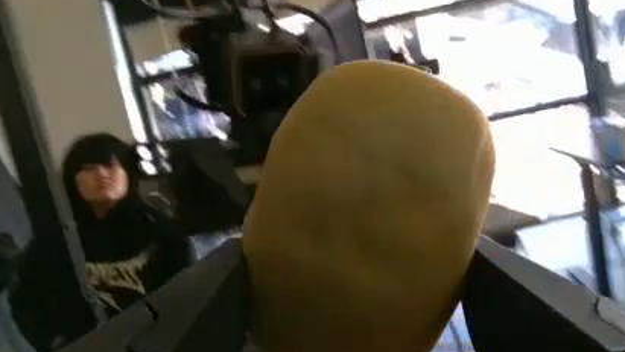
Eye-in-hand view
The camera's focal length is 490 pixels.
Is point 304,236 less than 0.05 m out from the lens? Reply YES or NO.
NO

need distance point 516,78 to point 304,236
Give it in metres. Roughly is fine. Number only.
3.7

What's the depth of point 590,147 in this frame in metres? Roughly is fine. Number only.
2.3

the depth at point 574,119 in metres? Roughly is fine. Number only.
3.4

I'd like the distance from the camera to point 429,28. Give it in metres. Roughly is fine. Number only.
3.4

